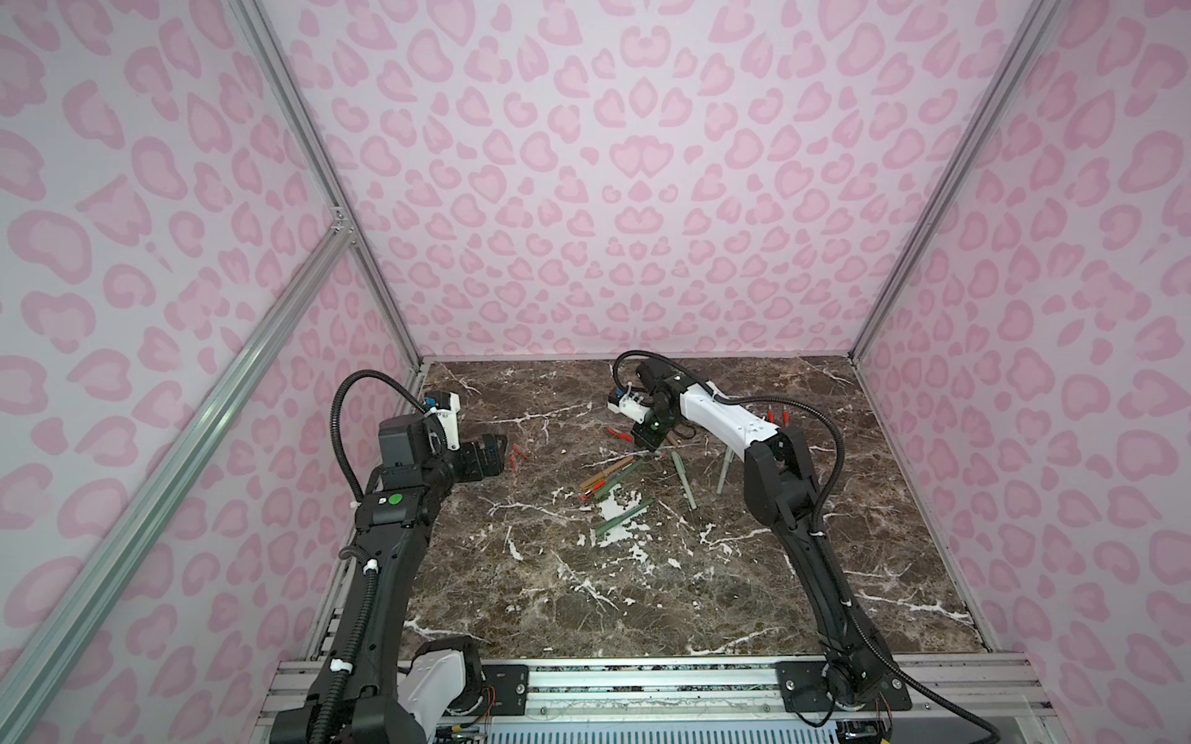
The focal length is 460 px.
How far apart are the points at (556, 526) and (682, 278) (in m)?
0.63
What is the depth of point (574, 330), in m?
1.21
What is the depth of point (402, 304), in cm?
113.7
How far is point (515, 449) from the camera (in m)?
1.05
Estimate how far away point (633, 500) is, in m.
0.97
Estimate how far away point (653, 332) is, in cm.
121.2
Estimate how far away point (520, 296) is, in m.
1.12
